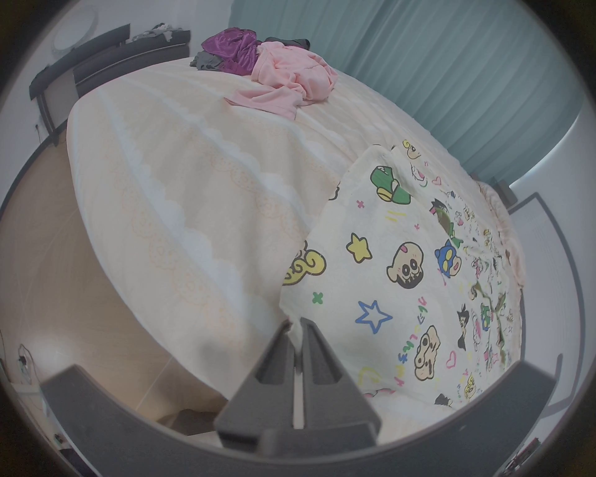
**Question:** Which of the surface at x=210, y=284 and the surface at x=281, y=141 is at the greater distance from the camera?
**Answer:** the surface at x=281, y=141

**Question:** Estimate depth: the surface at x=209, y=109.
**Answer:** 6.2 inches

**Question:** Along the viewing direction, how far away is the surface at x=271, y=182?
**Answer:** 5.0 inches

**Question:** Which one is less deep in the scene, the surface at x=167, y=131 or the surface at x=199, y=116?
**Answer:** the surface at x=167, y=131

